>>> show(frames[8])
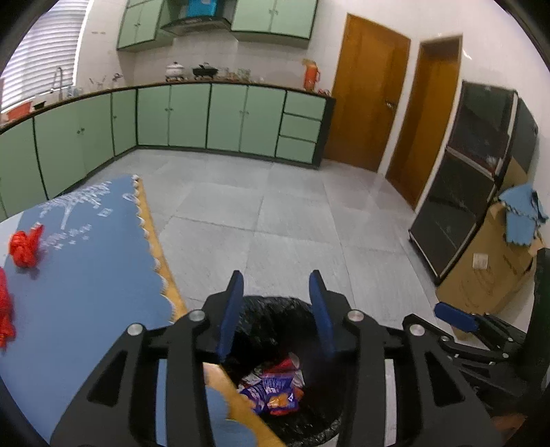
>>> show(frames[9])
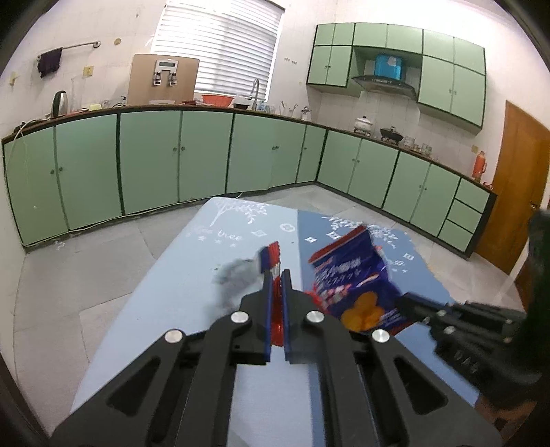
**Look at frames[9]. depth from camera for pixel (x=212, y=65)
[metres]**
1.6 metres

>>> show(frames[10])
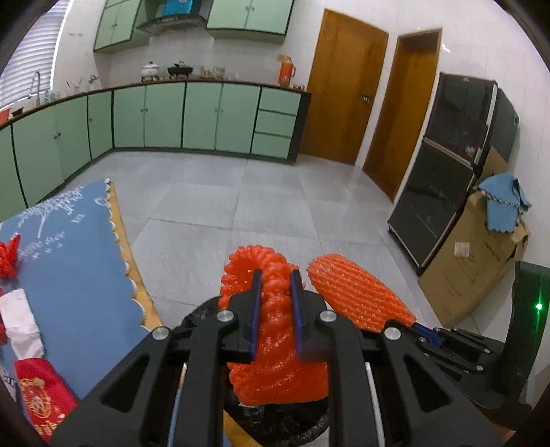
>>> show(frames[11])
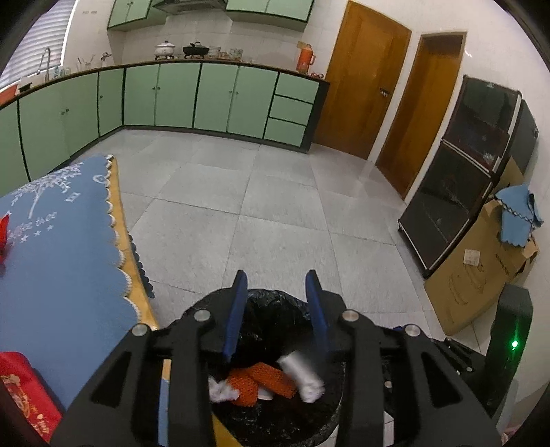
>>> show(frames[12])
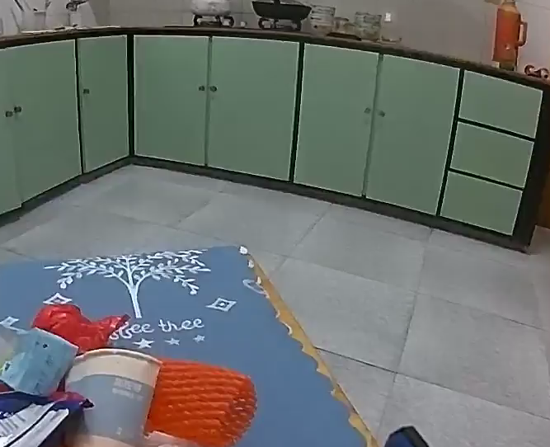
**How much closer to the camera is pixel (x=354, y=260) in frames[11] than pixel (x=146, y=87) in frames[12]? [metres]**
1.6 metres

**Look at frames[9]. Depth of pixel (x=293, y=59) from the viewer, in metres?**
2.1 metres

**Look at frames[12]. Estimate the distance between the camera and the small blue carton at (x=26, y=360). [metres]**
0.3 metres

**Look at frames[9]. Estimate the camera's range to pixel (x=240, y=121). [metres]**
1.5 metres

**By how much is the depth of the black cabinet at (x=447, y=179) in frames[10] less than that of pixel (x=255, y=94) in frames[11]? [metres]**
0.8 metres

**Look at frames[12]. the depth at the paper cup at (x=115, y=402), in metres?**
0.3 metres

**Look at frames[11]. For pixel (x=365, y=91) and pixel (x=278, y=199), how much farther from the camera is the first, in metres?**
0.7 metres

